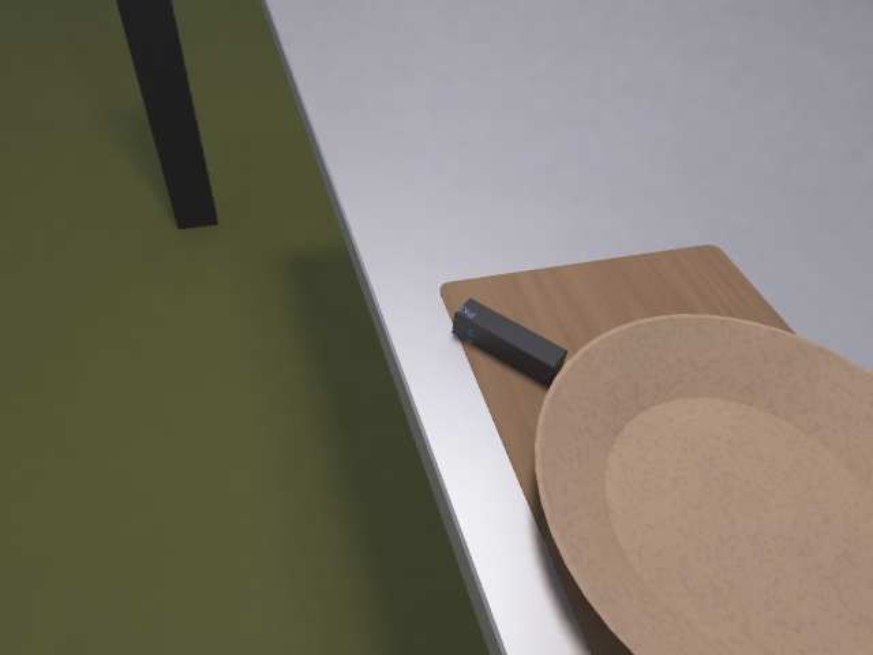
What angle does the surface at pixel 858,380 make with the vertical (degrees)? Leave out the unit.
54
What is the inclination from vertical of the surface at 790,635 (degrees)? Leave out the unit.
90
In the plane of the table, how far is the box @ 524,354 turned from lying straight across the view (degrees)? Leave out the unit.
35
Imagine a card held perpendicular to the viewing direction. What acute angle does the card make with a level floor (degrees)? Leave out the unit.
43
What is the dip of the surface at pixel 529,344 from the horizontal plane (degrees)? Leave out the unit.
1
